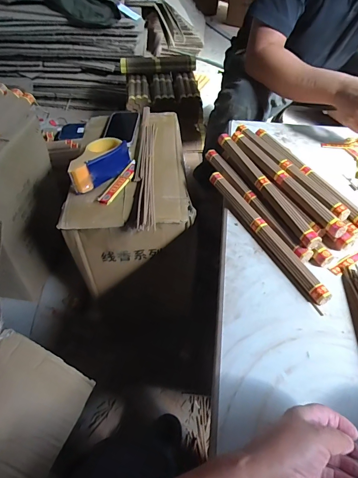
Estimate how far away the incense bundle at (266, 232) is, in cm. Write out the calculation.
Opposite edges: (211, 179), (325, 303)
True size: about 29.4 cm
Size in the image = sqrt((325 - 211)^2 + (303 - 179)^2) = 168 px
Focal length: about 320 px
Depth = focal length * true size / size in the image = 320 * 29.4 / 168 = 56.0 cm
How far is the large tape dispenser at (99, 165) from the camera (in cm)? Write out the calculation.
Opposite edges: (70, 178), (128, 147)
True size: about 14.6 cm
Size in the image = sqrt((128 - 70)^2 + (178 - 147)^2) = 66 px
Depth = focal length * true size / size in the image = 320 * 14.6 / 66 = 70.8 cm
